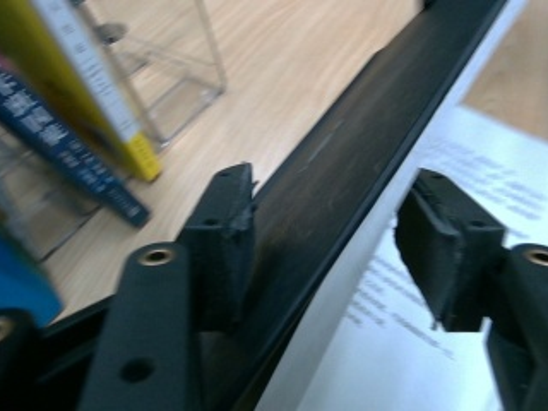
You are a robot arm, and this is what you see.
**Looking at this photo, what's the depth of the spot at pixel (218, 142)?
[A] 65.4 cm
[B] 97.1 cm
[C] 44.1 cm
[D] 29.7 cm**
[D]

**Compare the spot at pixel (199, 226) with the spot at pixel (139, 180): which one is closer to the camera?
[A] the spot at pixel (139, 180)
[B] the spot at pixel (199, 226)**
[B]

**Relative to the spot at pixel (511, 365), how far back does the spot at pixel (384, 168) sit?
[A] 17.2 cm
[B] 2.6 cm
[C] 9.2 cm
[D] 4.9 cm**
[B]

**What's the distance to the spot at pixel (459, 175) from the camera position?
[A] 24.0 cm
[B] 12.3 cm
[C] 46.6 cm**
[A]

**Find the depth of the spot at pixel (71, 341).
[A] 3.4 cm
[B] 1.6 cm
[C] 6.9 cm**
[C]

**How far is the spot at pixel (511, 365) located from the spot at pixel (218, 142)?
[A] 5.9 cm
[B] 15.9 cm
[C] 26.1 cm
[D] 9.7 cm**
[C]

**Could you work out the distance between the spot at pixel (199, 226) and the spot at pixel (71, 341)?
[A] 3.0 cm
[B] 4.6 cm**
[A]

